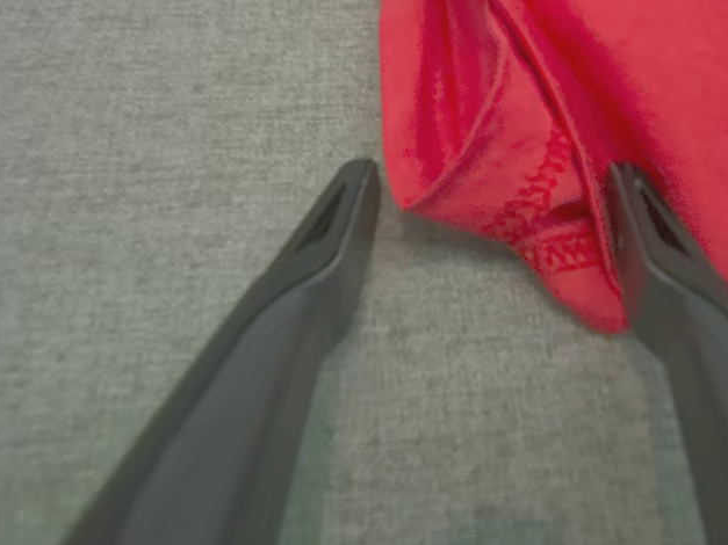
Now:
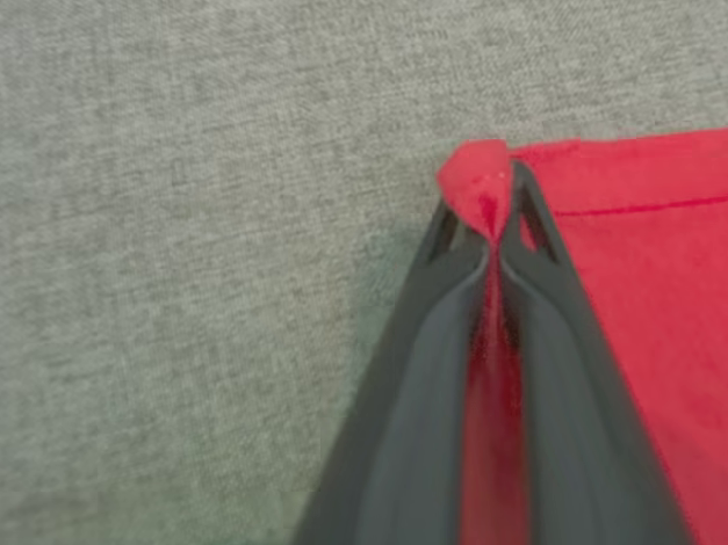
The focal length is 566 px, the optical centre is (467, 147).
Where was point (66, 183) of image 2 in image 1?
out of view
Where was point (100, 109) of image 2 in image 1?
out of view
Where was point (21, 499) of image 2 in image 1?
[95, 19]
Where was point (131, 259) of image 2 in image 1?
out of view
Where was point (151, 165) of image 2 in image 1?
out of view
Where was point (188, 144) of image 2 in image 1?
out of view
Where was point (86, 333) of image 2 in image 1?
out of view
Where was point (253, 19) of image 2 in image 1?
out of view
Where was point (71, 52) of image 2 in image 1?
out of view
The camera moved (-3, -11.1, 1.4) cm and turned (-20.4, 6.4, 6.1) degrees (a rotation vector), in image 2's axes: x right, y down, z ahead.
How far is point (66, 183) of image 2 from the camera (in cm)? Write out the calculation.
Match in image 1: out of view, so can't triangulate
Estimated depth ≈ 9.6 cm
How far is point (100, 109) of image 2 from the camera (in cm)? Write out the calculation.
Match in image 1: out of view, so can't triangulate
Estimated depth ≈ 10.0 cm
